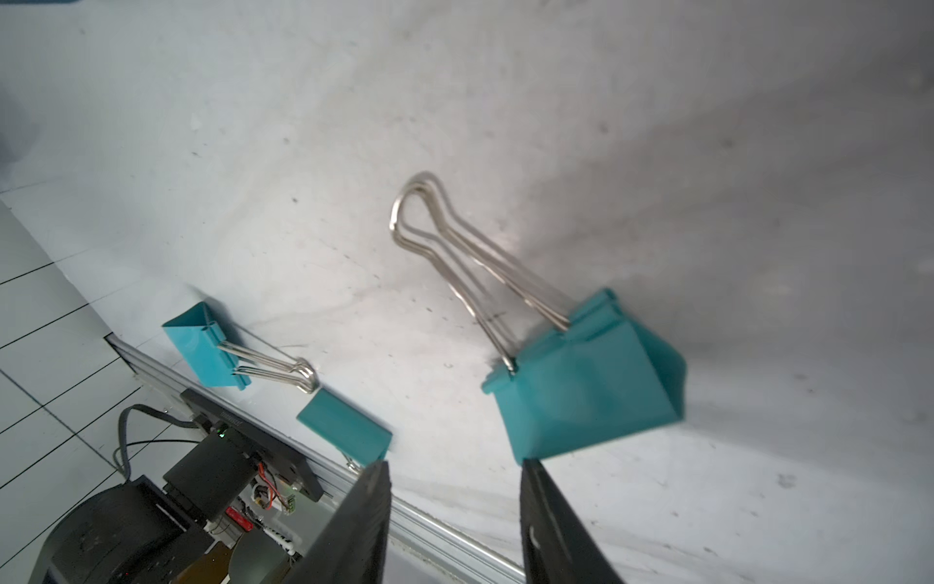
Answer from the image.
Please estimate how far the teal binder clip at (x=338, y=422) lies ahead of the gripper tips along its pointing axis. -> 7 cm
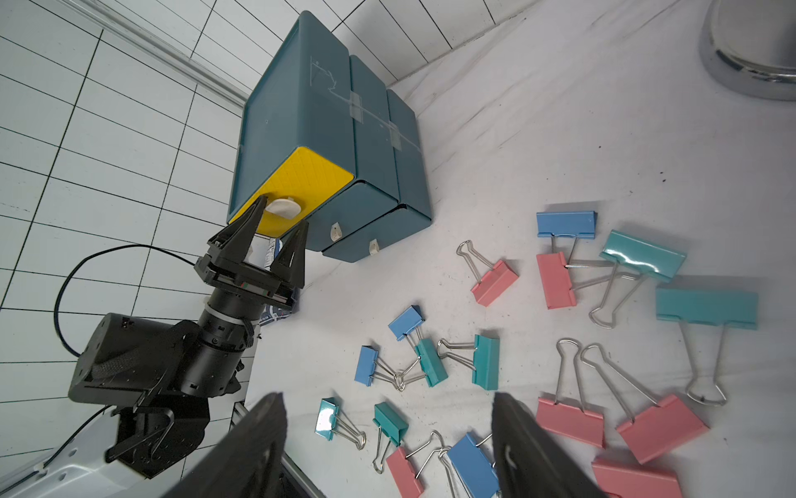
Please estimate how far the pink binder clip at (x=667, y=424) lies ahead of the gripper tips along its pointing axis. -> 7 cm
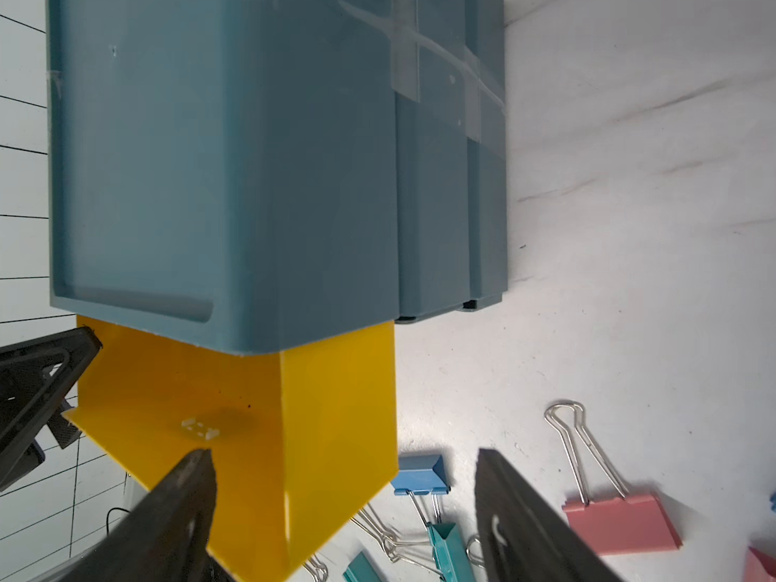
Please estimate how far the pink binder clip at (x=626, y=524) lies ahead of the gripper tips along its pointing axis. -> 6 cm
